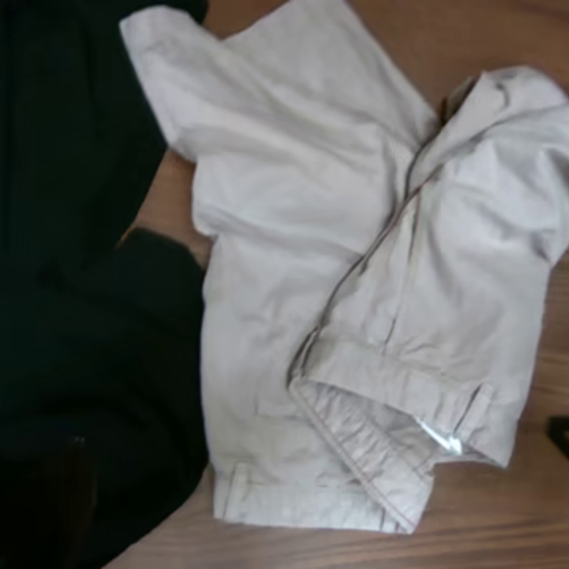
Q1. The black garment @ (18, 324) doesn't move. Which direction in the frame, up or down, does the fabric @ (394, 220) have to travel to reach it? Return JSON.
A1. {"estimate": "down"}

Q2. To align with the stationary gripper, must the fabric @ (394, 220) move right? Return JSON.
A2. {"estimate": false}

Q3. in this photo, which way does the black garment @ (18, 324) have to slide to end up at the fabric @ (394, 220): right or left? Return JSON.
A3. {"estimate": "right"}

